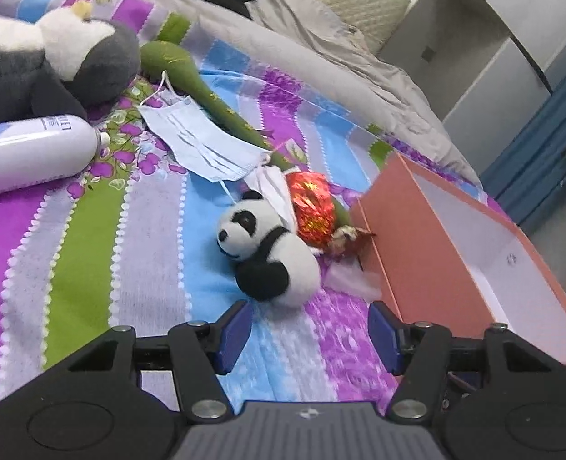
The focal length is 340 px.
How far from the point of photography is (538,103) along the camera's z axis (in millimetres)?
1850

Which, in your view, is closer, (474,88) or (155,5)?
(155,5)

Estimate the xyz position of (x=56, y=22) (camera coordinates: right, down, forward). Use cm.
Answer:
(-26.0, -22.9, 26.4)

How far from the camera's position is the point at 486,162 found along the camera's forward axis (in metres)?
2.217

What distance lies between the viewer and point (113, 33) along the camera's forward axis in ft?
1.029

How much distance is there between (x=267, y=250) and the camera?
284 mm

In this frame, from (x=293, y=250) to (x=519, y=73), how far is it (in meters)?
2.282

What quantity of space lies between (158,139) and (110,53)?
12.3 centimetres

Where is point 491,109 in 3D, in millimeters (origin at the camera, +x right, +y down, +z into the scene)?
(1361, -804, 1840)

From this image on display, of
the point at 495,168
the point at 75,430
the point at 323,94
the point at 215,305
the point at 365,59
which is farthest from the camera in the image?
the point at 495,168

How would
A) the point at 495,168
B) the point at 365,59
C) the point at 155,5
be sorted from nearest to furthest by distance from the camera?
the point at 155,5, the point at 365,59, the point at 495,168

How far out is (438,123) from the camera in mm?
1161

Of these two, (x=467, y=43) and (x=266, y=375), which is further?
(x=467, y=43)

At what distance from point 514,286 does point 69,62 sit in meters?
0.742

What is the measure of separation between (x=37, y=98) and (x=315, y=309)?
0.361 metres

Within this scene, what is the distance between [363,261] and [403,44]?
6.814 feet

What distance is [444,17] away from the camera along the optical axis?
1.769m

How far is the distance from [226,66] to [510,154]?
7.836 feet

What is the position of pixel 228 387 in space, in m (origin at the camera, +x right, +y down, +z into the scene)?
(-0.041, 0.113, 0.227)

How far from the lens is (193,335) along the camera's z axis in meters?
0.095

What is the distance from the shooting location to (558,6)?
1.237 meters

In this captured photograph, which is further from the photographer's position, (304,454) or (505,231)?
(505,231)

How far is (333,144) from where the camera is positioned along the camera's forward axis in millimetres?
617
